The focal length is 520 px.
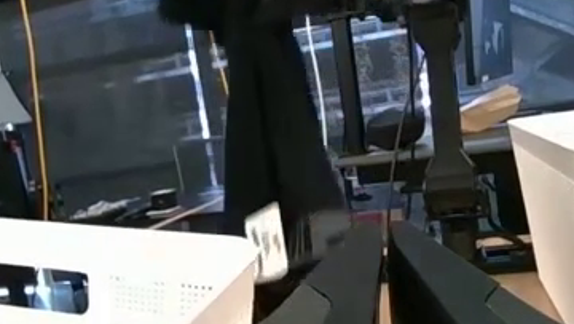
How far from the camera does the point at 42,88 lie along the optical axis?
361.6 centimetres

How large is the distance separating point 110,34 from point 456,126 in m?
3.19

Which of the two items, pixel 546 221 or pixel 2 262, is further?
pixel 546 221

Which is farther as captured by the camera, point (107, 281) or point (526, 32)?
point (526, 32)

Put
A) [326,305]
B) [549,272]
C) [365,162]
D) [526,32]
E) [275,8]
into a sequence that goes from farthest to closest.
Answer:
[526,32] → [365,162] → [549,272] → [275,8] → [326,305]

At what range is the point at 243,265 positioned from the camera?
0.24 meters

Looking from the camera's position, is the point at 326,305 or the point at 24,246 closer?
the point at 326,305

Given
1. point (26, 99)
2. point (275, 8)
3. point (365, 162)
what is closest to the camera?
point (275, 8)

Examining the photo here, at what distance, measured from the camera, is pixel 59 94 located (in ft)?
11.78

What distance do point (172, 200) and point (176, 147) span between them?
111.2cm

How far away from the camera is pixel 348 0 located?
0.44 meters

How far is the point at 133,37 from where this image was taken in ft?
11.33

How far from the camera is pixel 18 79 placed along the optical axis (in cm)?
363.6

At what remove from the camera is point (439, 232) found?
762 mm

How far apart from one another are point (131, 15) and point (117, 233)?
3.43 metres

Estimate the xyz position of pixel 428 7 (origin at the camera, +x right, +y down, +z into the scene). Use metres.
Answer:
(0.204, -0.224, 0.731)

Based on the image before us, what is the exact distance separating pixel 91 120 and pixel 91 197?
51.7cm

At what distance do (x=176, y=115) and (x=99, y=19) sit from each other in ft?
2.70

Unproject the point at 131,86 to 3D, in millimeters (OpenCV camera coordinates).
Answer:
(-1020, -496, 3480)

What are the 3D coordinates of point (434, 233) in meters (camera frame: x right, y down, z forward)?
(0.225, 0.109, 0.775)

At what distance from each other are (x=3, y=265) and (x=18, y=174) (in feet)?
8.18

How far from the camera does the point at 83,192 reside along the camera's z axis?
11.788ft

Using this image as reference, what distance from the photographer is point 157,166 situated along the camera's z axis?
3487 millimetres
